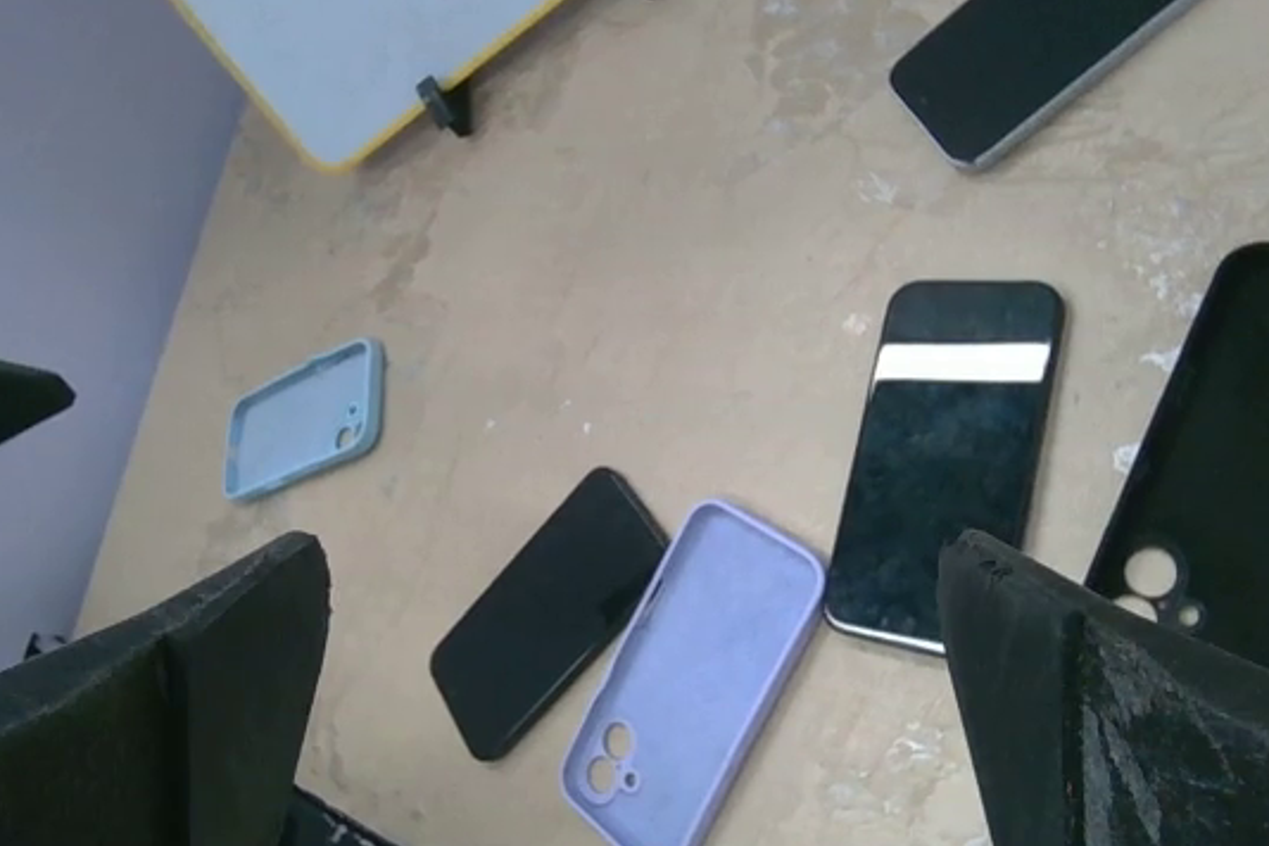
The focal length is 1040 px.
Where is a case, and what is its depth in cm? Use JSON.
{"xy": [718, 630], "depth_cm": 44.1}
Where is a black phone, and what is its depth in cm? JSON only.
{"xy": [545, 619], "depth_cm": 49.5}
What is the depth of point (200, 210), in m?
0.87
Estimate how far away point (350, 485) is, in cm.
63.0
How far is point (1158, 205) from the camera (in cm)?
37.6
